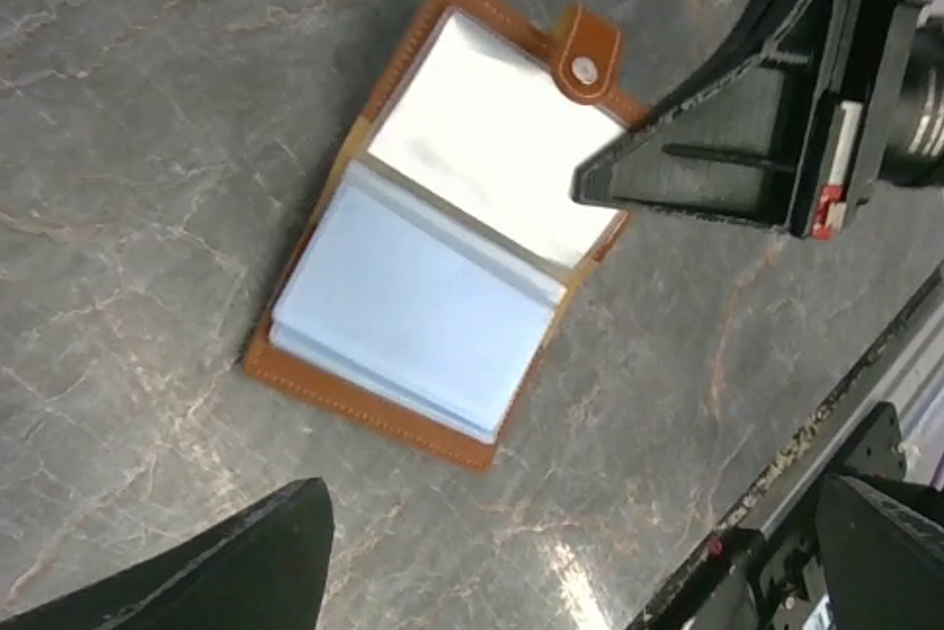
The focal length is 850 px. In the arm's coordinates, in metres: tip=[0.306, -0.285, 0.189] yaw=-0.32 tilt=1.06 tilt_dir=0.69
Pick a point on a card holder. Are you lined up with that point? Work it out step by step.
Card holder: at (580, 49)
Spot straight below the gripper: (204, 432)
Offset right in the image ≈ 0.095 m
Offset up in the image ≈ 0.127 m
Image right, in the arm's axes = (cos(yaw), sin(yaw)) = (cos(-0.32), sin(-0.32)) = (0.949, -0.315)
Image up, in the arm's axes = (-sin(yaw), cos(yaw)) = (0.315, 0.949)
Move = offset right · image right + offset up · image up = 0.095 · (0.949, -0.315) + 0.127 · (0.315, 0.949) = (0.130, 0.091) m
Target = tip + move = (0.306, -0.285) + (0.130, 0.091) = (0.436, -0.194) m
Length of the move = √(0.130² + 0.091²) = 0.159 m
Lined up (within 0.02 m)? 0.159 ≥ 0.02, so no
